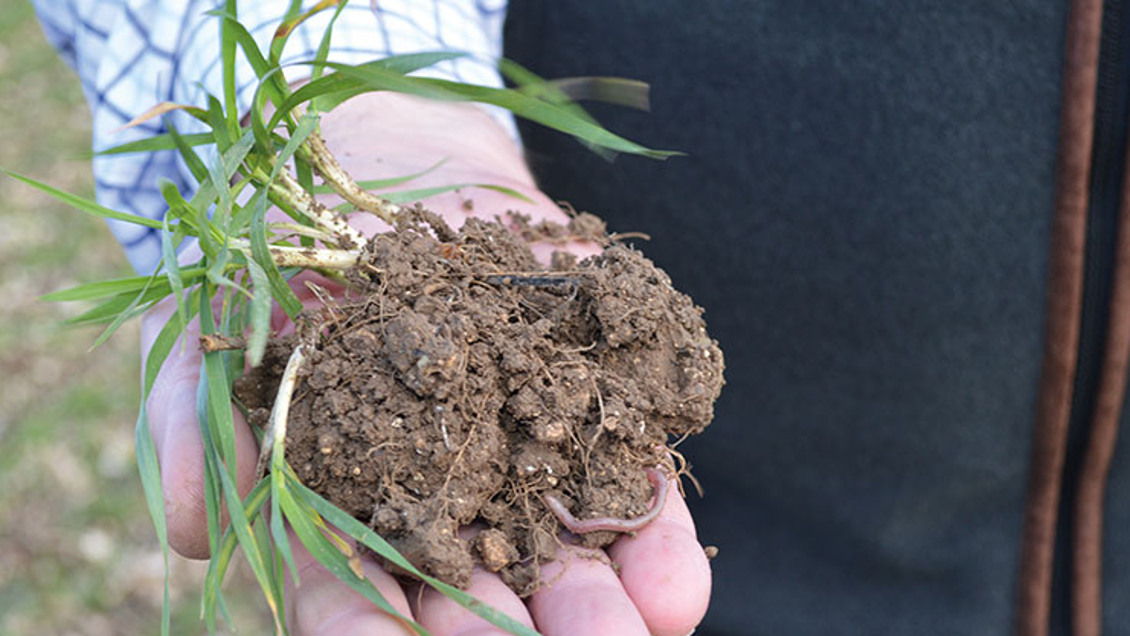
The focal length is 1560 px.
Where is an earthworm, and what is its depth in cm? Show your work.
Pixel: (609, 519)
Edges: (561, 522), (664, 502)
Size in pixels = √((664 - 561)² + (522 - 502)²) = 105 px
Real size ≈ 2.3 cm
Depth = focal length × real size / size in pixels = 1560 × 2.3 / 105 = 34.2 cm
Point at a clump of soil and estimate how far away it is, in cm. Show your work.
Pixel: (493, 394)
Edges: (255, 421), (722, 357)
Size in pixels = √((722 - 255)² + (421 - 357)²) = 471 px
Real size ≈ 10.9 cm
Depth = focal length × real size / size in pixels = 1560 × 10.9 / 471 = 36.1 cm
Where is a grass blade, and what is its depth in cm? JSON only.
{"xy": [452, 591], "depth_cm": 32.0}
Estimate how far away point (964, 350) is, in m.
0.423
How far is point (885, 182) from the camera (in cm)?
41.3
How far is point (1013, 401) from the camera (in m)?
0.427
